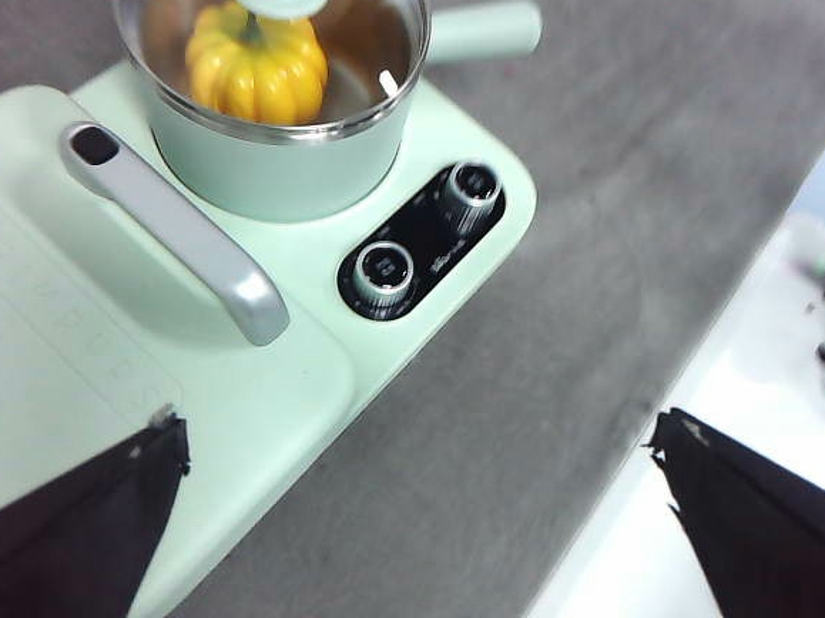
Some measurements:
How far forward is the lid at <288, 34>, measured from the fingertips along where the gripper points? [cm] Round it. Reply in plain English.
About 29 cm.
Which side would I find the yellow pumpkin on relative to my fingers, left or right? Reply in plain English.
Left, that's it.
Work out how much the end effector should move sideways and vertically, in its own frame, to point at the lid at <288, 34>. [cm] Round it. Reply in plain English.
To line the gripper up with the lid at <288, 34> in its own frame, it should move 8 cm to the left and 7 cm up.
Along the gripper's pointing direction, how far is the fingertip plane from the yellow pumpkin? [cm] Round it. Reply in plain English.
27 cm forward.
